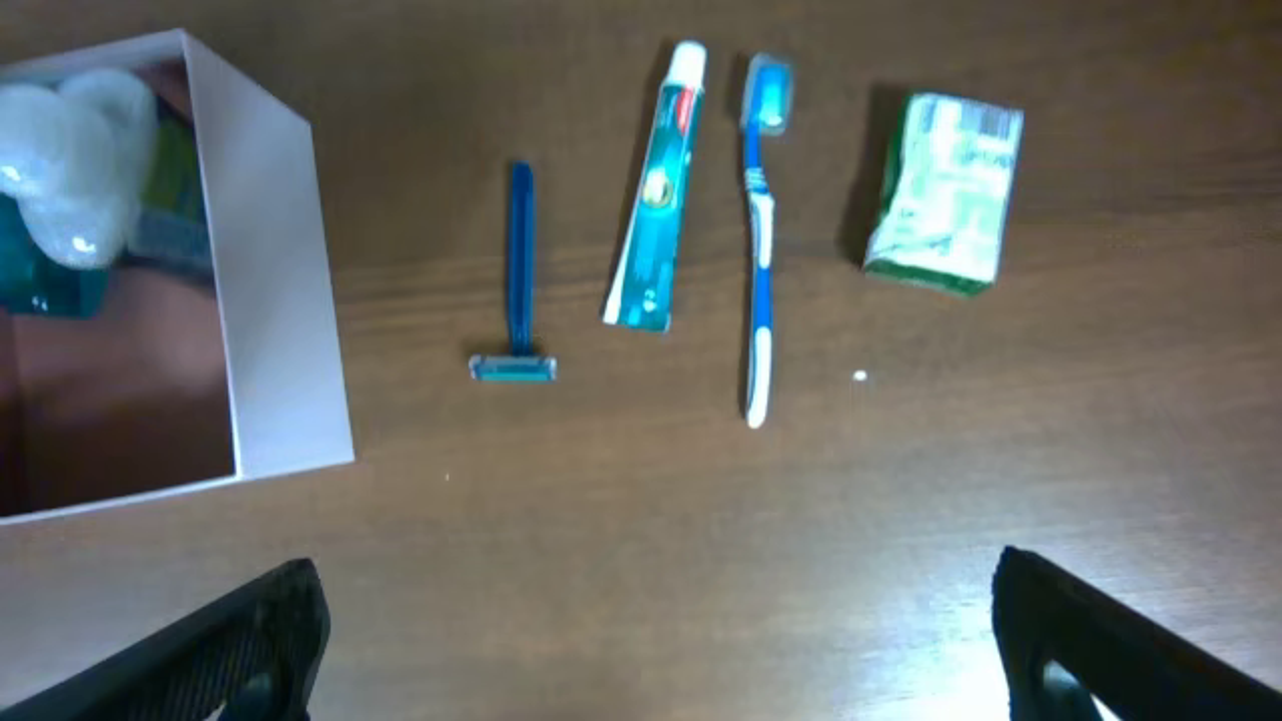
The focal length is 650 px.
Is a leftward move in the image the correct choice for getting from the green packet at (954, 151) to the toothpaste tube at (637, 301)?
yes
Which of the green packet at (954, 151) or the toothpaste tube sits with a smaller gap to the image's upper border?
the green packet
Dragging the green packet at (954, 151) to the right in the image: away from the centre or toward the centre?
away from the centre
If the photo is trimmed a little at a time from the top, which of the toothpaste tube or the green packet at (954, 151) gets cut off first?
the green packet
